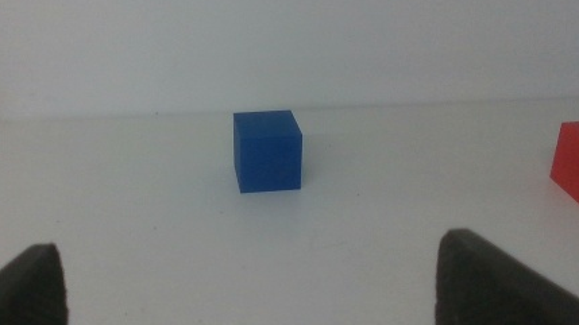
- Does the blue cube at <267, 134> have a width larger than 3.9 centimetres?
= Yes.
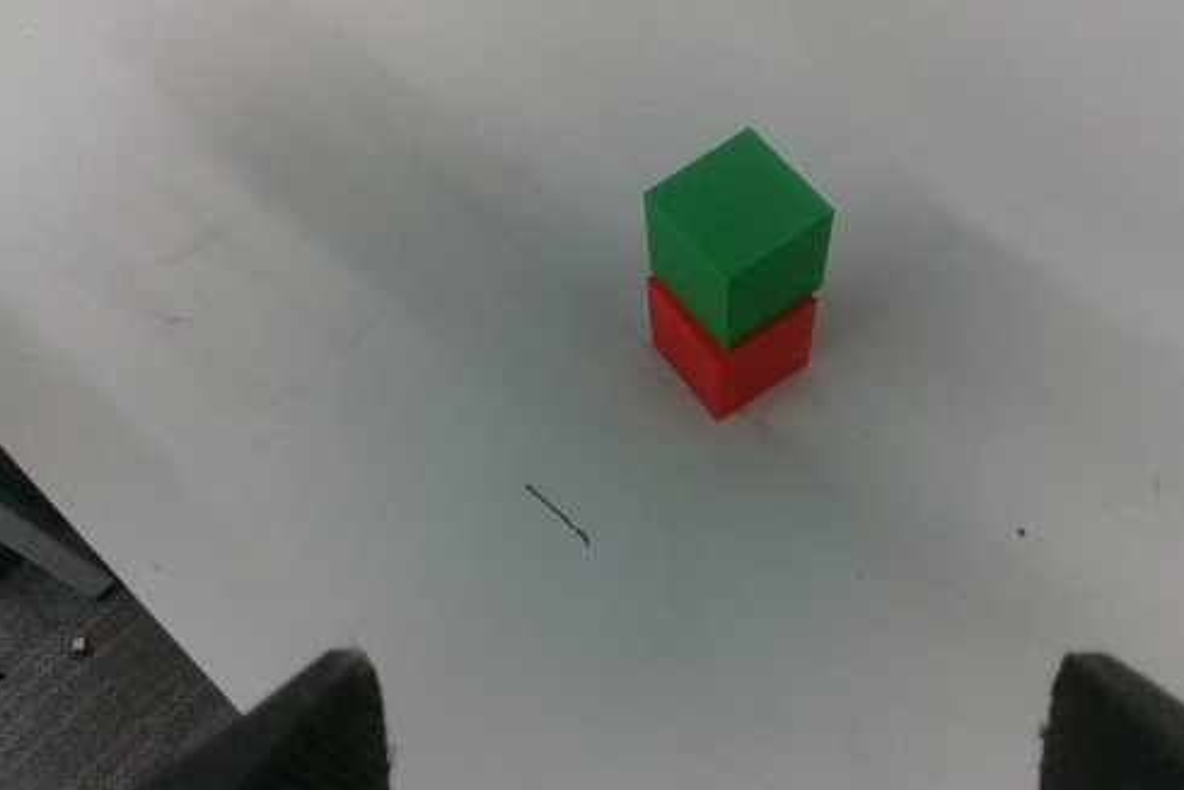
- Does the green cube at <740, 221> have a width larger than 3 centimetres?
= Yes.
